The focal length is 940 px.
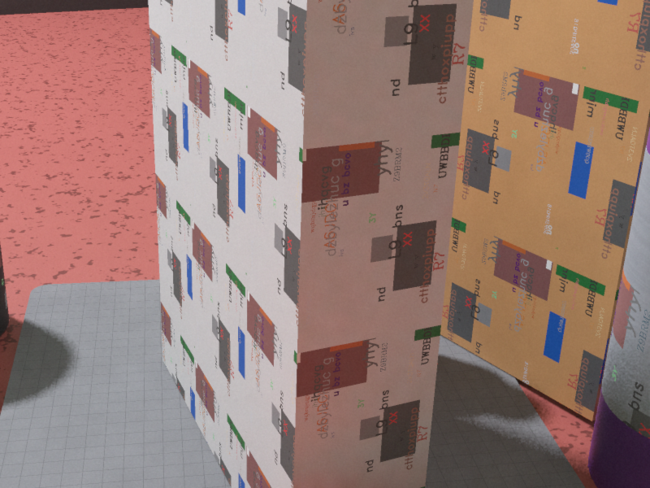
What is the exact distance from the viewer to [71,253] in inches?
23.97

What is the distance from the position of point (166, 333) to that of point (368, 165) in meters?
0.22

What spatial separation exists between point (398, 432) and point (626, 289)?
11.7 centimetres

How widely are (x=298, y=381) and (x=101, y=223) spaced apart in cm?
38.3

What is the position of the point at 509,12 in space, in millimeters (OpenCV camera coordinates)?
(85, -106, 432)

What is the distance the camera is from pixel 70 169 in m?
0.75

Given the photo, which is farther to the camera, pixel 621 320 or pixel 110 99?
pixel 110 99

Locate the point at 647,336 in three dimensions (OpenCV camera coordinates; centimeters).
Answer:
(12.6, 3.6, 36.8)

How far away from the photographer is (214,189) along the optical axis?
0.36 metres

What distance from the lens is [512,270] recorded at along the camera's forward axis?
0.47 meters

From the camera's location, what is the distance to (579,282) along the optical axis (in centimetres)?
43.8

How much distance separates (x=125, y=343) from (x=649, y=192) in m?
0.28

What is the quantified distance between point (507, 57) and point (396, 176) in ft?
0.58

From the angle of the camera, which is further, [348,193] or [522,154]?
[522,154]

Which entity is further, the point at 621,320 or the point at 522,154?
the point at 522,154

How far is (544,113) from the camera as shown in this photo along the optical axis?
1.412 feet

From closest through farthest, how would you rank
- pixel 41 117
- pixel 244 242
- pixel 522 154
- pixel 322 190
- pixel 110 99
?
pixel 322 190
pixel 244 242
pixel 522 154
pixel 41 117
pixel 110 99

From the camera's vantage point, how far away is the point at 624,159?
40.3cm

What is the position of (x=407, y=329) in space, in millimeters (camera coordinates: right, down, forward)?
(28, 29, 316)

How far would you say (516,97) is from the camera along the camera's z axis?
1.447 ft

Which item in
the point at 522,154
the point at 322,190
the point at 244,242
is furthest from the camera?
the point at 522,154

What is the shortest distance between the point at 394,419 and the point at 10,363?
0.24 metres

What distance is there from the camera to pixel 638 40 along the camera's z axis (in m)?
0.39
